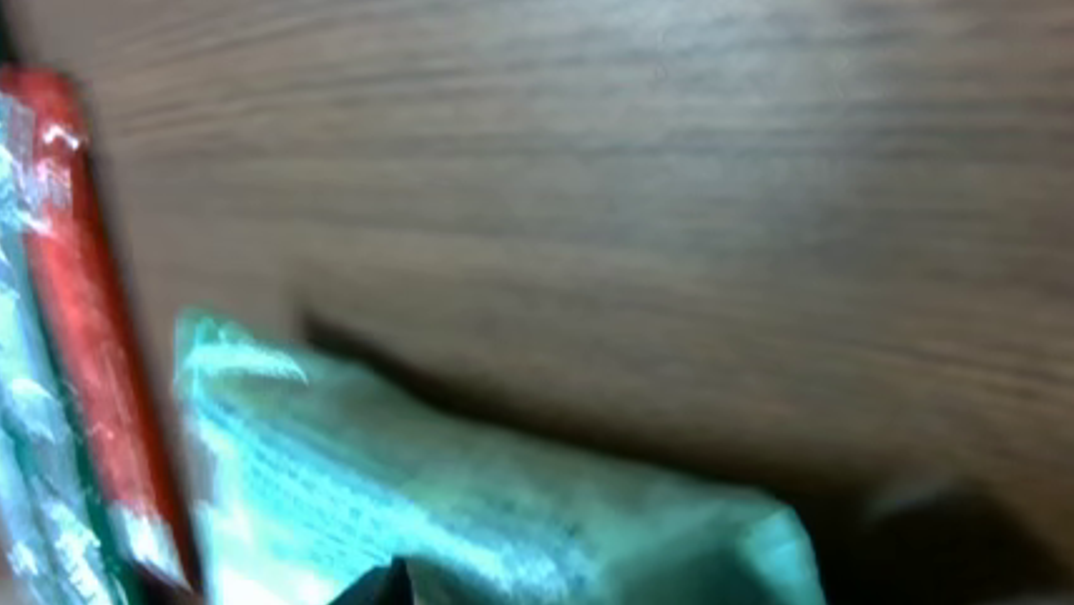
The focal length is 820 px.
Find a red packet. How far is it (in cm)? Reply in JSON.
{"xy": [66, 237], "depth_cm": 19.9}
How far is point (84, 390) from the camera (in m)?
0.22
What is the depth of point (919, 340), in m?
0.08
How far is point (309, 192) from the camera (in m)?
0.14
